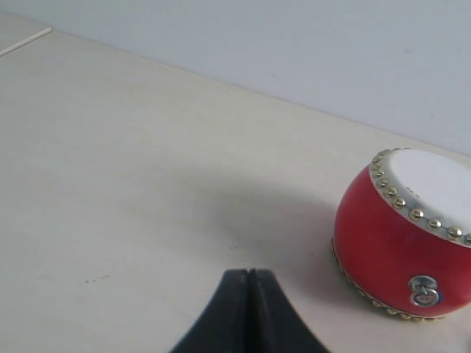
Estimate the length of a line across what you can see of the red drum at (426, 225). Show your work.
Real size ~ 13.9 cm
Opposite edges: (372, 299), (469, 169)
Size in the image = sqrt((469 - 372)**2 + (299 - 169)**2) = 162 px
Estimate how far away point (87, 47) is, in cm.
61.1
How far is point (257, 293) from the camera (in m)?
0.10
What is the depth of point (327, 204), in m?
0.46
